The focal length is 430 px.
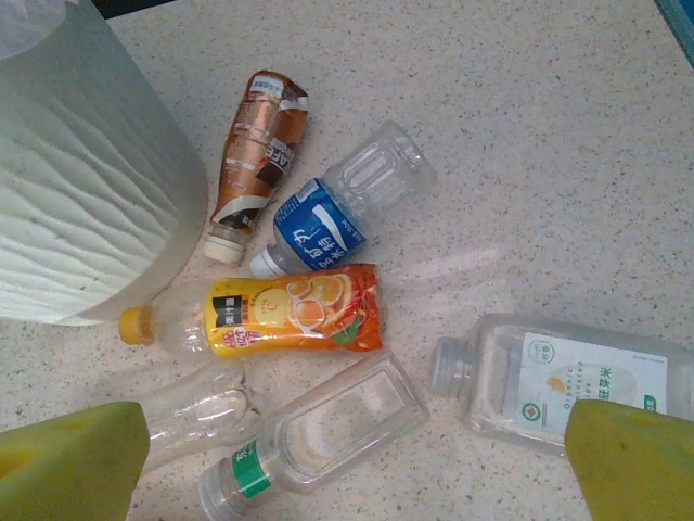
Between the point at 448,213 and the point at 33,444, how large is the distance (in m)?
0.334

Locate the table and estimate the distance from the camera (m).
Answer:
(352, 466), 0.269 m

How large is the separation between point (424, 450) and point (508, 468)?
6.0cm

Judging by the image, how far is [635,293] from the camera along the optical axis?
32.7 centimetres

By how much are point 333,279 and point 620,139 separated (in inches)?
11.15

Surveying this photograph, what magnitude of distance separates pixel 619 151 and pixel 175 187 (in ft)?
1.228

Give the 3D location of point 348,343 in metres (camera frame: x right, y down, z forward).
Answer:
(0.000, 0.055, 0.296)

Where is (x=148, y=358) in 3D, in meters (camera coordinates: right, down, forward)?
(-0.171, 0.080, 0.361)

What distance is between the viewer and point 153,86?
1.475 ft

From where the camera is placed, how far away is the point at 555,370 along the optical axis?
0.270 meters

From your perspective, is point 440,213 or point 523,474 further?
point 440,213

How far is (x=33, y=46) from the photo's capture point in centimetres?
17.1

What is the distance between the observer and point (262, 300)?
0.300 meters

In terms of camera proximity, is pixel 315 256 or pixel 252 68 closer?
pixel 315 256

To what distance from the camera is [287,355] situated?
34.7 cm

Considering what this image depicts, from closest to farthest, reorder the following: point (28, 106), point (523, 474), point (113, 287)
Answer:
point (28, 106), point (523, 474), point (113, 287)

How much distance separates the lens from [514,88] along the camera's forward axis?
15.53 inches

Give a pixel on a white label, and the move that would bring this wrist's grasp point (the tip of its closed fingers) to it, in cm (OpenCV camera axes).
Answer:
(564, 380), offset (13.6, 3.9, 17.5)

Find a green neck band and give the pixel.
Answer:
(252,469)

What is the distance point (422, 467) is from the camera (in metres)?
0.309
